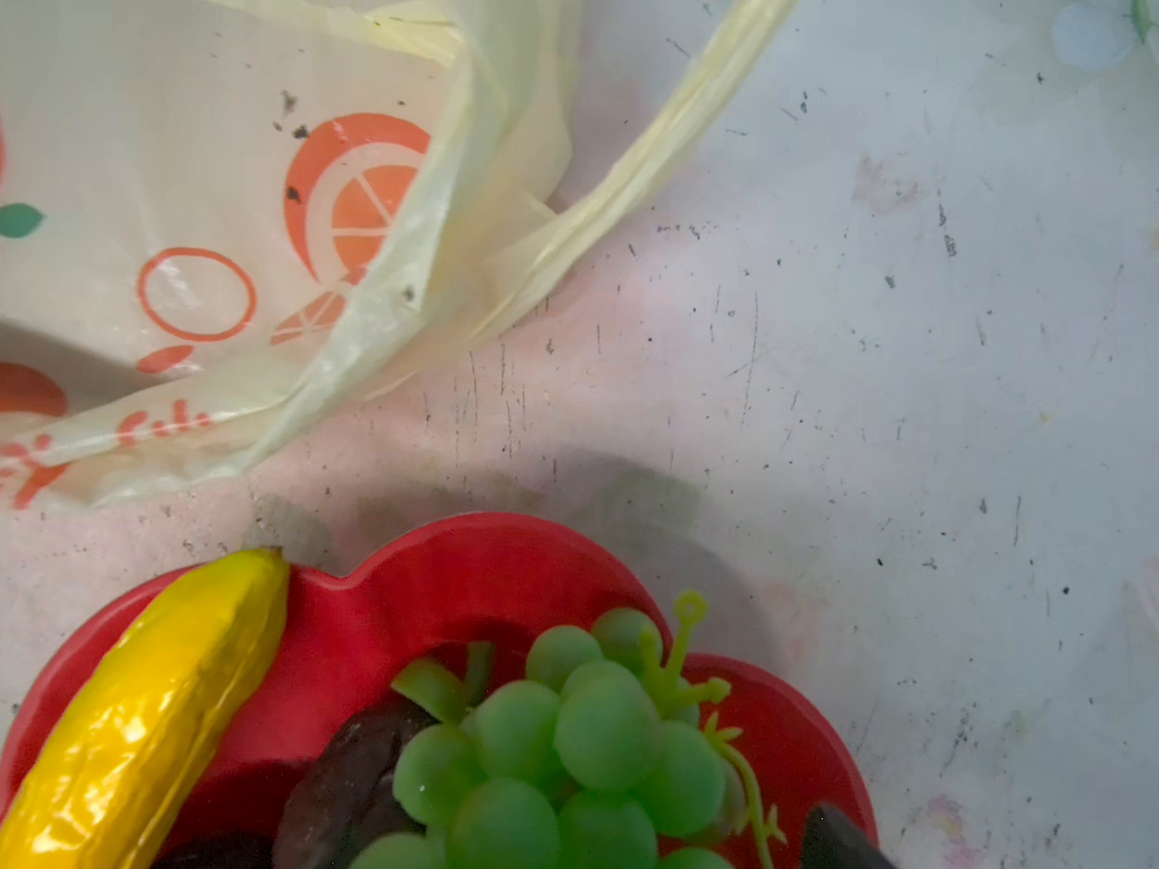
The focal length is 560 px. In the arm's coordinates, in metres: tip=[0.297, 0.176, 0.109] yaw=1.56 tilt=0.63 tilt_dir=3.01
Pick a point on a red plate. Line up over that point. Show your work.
Red plate: pixel (494, 577)
Spot straight below the gripper: (545, 725)
Gap right in the image ≈ -0.015 m
Gap up in the image ≈ 0.045 m
Image right, in the arm's axes = (cos(yaw), sin(yaw)) = (cos(1.56), sin(1.56)) = (0.011, 1.000)
Image up, in the arm's axes = (-sin(yaw), cos(yaw)) = (-1.000, 0.011)
Move = gap right · image right + gap up · image up = -0.015 · (0.011, 1.000) + 0.045 · (-1.000, 0.011) = (-0.045, -0.015) m
New position = tip + move = (0.297, 0.176) + (-0.045, -0.015) = (0.252, 0.161) m
Length of the move = √((-0.045)² + (-0.015)²) = 0.047 m
Lined up before moving (within 0.02 m)? 0.047 ≥ 0.02, so no
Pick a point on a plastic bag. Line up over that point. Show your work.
Plastic bag: pixel (79, 162)
Spot straight below the gripper: (545, 725)
Gap right in the image ≈ -0.161 m
Gap up in the image ≈ 0.180 m
Image right, in the arm's axes = (cos(yaw), sin(yaw)) = (cos(1.56), sin(1.56)) = (0.011, 1.000)
Image up, in the arm's axes = (-sin(yaw), cos(yaw)) = (-1.000, 0.011)
Move = gap right · image right + gap up · image up = -0.161 · (0.011, 1.000) + 0.180 · (-1.000, 0.011) = (-0.182, -0.159) m
New position = tip + move = (0.297, 0.176) + (-0.182, -0.159) = (0.115, 0.017) m
Length of the move = √((-0.182)² + (-0.159)²) = 0.242 m
Lined up before moving (within 0.02 m)? 0.242 ≥ 0.02, so no
